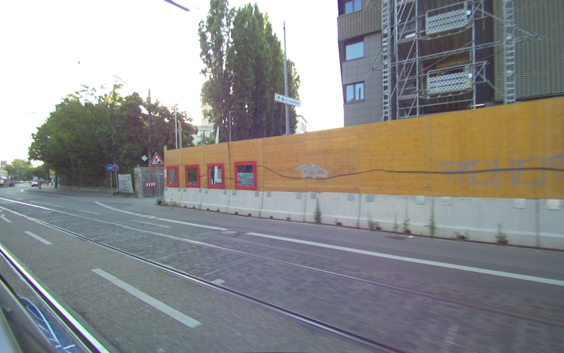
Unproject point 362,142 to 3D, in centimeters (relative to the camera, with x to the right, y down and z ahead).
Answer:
(249, -94, 858)

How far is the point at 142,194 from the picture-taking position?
83.5 ft

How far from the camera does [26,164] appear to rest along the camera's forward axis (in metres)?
53.2

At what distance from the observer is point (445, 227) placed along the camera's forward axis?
712cm

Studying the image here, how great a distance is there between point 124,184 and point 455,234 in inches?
1105

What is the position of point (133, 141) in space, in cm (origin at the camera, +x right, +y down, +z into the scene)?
(-1408, -323, 2863)

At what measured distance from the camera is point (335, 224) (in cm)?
909

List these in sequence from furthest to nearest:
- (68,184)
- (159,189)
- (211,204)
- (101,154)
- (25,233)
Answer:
(68,184) → (101,154) → (159,189) → (211,204) → (25,233)

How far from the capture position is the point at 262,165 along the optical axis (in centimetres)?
1129

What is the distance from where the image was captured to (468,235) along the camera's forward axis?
6802 mm

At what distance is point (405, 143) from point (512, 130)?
7.35 ft

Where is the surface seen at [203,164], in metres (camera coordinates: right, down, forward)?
(-3.56, -0.49, 13.98)

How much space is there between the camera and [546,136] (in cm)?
596

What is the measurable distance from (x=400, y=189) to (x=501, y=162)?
90.3 inches

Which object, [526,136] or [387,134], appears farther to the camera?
[387,134]

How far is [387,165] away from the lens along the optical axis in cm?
814

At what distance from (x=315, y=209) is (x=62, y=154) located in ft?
144

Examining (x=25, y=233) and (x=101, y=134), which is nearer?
(x=25, y=233)

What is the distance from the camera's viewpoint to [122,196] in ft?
91.6

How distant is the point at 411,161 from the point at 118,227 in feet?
30.0

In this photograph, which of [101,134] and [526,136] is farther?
[101,134]

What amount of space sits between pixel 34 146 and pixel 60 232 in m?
48.4

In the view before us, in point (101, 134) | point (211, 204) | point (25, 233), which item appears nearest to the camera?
point (25, 233)
